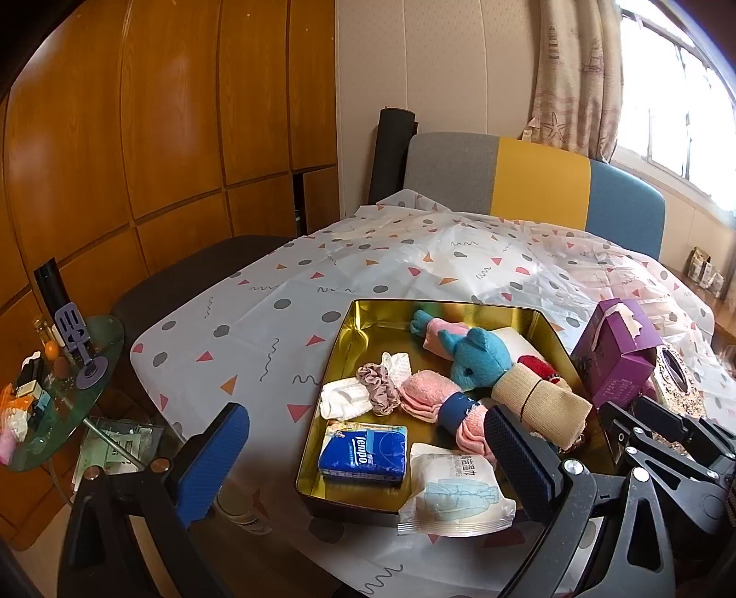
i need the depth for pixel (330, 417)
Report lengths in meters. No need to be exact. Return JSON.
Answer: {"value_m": 0.25}
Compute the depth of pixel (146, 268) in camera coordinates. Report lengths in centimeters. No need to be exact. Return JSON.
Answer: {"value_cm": 68}
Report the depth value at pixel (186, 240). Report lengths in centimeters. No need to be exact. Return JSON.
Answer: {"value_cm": 81}
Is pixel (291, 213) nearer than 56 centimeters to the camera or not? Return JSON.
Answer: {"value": false}
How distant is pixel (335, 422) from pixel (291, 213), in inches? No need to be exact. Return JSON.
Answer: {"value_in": 48}
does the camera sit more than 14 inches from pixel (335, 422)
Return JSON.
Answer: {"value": false}
